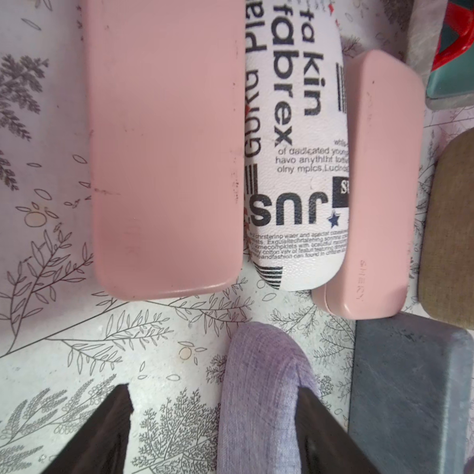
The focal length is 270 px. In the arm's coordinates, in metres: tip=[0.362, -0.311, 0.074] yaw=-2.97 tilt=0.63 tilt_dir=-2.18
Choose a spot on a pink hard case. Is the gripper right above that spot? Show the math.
Pink hard case: pixel (380, 184)
Where the gripper would land: (172, 336)
Gap right in the image ≈ 0.130 m
Gap up in the image ≈ 0.083 m
Image right, in the arm's axes = (cos(yaw), sin(yaw)) = (cos(-2.97), sin(-2.97)) = (-0.985, -0.171)
Image up, in the arm's axes = (-sin(yaw), cos(yaw)) = (0.171, -0.985)
Move = gap right × image right + gap up × image up = 0.130 × (-0.985, -0.171) + 0.083 × (0.171, -0.985) = (-0.114, -0.104) m
New position = tip + move = (0.362, -0.311) + (-0.114, -0.104) = (0.248, -0.415) m
Length of the move = √((-0.114)² + (-0.104)²) = 0.154 m
Lined up (within 0.02 m)? 0.154 ≥ 0.02, so no
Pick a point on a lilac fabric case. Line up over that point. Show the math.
Lilac fabric case: pixel (260, 370)
Where the gripper would land: (172, 336)
Gap right in the image ≈ 0.031 m
Gap up in the image ≈ -0.007 m
Image right, in the arm's axes = (cos(yaw), sin(yaw)) = (cos(-2.97), sin(-2.97)) = (-0.985, -0.171)
Image up, in the arm's axes = (-sin(yaw), cos(yaw)) = (0.171, -0.985)
Move = gap right × image right + gap up × image up = 0.031 × (-0.985, -0.171) + (-0.007) × (0.171, -0.985) = (-0.032, 0.002) m
New position = tip + move = (0.362, -0.311) + (-0.032, 0.002) = (0.330, -0.309) m
Length of the move = √((-0.032)² + 0.002²) = 0.032 m
Lined up to begin with (within 0.02 m)? 0.032 ≥ 0.02, so no
